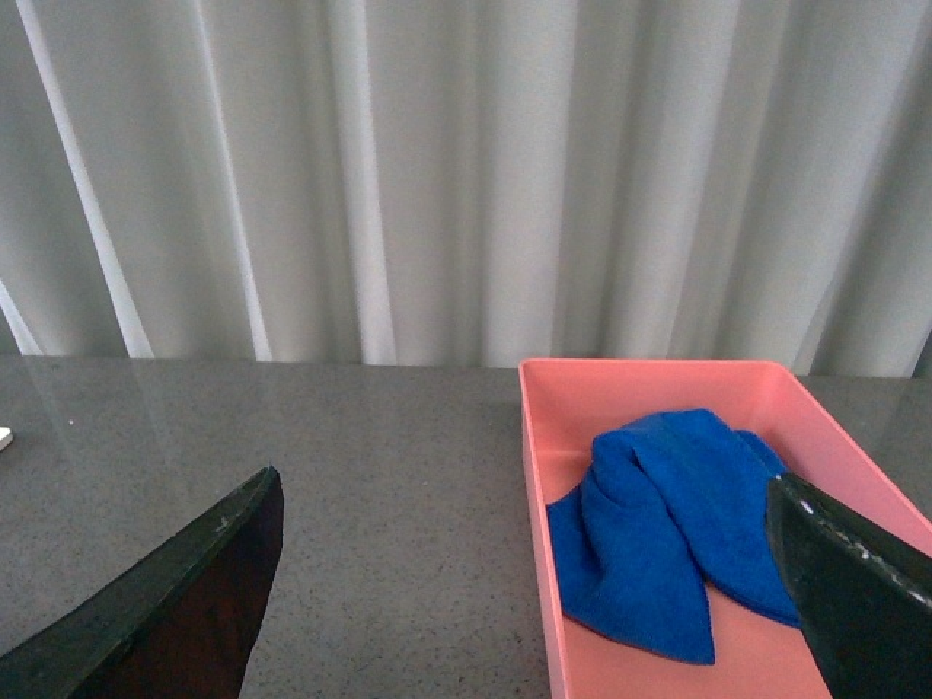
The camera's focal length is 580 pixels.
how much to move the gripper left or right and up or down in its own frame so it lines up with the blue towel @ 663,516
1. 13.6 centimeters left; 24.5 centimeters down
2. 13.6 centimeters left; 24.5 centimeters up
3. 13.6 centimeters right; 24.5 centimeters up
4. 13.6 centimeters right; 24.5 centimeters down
4. 13.6 centimeters right; 24.5 centimeters down

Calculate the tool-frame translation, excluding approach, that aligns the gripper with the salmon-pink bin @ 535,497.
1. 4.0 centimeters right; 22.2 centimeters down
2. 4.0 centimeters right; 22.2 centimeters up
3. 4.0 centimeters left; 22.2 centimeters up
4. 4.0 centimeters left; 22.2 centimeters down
1. 4.0 centimeters right; 22.2 centimeters down

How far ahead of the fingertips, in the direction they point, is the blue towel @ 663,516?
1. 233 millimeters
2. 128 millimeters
1. 233 millimeters

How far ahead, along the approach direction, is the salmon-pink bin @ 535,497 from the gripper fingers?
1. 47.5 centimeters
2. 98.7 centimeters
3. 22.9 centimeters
3. 22.9 centimeters

